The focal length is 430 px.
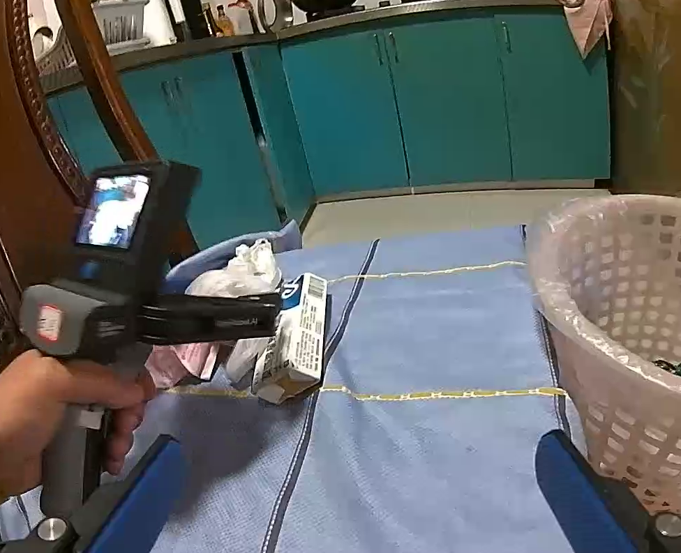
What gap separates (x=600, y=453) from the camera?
247 millimetres

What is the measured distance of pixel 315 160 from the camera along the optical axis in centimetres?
179.7

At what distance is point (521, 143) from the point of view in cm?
152.0

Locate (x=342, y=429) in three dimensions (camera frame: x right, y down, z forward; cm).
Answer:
(0.1, 9.4, 25.5)

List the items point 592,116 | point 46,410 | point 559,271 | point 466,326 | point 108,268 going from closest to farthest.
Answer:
point 46,410 → point 108,268 → point 559,271 → point 466,326 → point 592,116

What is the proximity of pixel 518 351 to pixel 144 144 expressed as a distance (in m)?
0.463

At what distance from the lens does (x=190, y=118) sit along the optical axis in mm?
1074

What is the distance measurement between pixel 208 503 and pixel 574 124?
1701 mm

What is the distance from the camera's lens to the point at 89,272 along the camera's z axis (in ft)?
0.681

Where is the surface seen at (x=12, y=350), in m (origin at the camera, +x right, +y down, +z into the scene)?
(-0.274, 0.053, 0.276)

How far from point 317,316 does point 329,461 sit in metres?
0.133

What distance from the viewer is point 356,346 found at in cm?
32.8

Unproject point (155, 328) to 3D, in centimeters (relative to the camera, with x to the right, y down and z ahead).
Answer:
(-9.5, 2.5, 20.6)

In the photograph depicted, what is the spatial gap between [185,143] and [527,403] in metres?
1.067

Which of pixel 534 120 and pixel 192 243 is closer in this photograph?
pixel 192 243

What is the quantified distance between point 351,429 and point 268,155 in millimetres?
1348

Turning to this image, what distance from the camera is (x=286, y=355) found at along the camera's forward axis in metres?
0.296

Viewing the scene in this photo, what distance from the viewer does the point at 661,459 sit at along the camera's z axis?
0.662 feet

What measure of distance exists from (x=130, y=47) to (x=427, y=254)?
984mm

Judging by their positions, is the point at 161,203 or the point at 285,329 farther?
the point at 285,329

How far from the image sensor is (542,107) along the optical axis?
4.653 ft

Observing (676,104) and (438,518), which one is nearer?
(438,518)

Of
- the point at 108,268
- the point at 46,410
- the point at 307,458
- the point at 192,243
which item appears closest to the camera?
the point at 46,410
